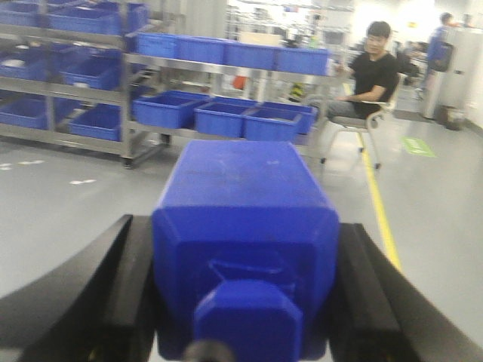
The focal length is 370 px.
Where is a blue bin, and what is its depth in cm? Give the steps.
Pixel: (244, 213)
Edges: (154, 251), (336, 251)
Size in the image = 336 - 154 = 182 px
Physical size ≈ 4.3 cm
Distance = focal length × physical size / size in the image = 370 × 4.3 / 182 = 8.7 cm
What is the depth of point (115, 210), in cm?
234.0
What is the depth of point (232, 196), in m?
0.09
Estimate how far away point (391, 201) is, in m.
2.75
